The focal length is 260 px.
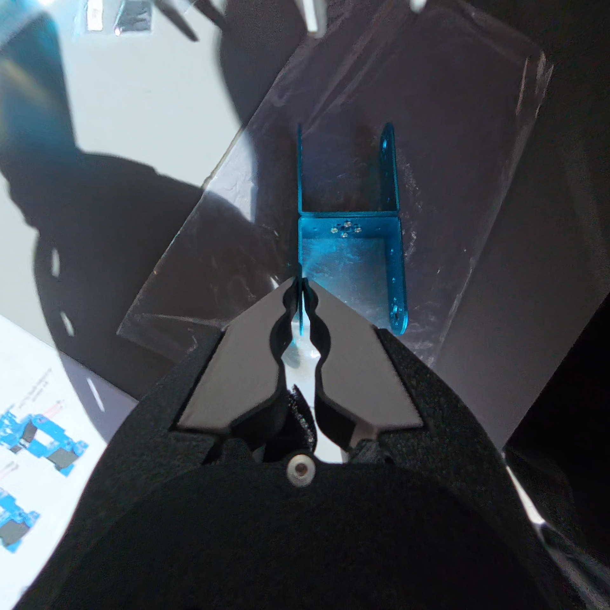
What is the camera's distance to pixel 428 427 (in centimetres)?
6.4

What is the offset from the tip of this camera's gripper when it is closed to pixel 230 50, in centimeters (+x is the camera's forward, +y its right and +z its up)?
(3.6, -5.5, 17.3)

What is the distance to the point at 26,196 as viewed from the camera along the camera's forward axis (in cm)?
16.9

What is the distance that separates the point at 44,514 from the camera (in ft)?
0.44

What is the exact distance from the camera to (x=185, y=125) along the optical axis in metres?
0.18

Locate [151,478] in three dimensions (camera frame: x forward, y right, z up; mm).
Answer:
(54, -32, -36)

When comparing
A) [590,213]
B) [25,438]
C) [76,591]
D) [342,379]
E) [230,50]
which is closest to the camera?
[76,591]

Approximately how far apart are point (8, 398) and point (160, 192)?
0.490 ft

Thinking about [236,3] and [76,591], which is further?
[236,3]

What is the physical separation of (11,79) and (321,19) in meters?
0.24

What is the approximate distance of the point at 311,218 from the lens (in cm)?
14.5

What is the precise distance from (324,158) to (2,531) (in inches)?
10.94

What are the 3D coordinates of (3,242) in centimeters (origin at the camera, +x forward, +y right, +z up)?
(16.4, -19.2, 4.0)

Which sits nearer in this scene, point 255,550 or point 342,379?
point 255,550

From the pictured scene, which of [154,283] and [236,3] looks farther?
[236,3]

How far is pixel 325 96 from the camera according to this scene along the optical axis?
0.595ft

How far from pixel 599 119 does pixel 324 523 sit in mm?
291

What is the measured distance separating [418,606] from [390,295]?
0.430 feet

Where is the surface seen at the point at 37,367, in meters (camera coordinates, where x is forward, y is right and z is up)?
(0.149, -0.156, -0.036)

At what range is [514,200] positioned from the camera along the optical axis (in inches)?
6.59

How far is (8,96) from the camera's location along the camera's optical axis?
18.2 centimetres

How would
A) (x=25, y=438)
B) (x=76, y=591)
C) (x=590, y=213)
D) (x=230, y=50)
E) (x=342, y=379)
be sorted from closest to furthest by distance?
(x=76, y=591)
(x=342, y=379)
(x=25, y=438)
(x=590, y=213)
(x=230, y=50)

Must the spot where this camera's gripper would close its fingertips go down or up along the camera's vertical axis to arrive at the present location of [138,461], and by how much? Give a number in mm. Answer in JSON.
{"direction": "down", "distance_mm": 49}

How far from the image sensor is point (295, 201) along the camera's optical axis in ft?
0.55

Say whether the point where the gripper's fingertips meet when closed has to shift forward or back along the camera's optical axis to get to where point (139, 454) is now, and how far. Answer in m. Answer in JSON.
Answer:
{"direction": "back", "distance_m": 0.095}

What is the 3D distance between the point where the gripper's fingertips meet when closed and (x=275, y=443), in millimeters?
92

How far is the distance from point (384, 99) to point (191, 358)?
0.21m
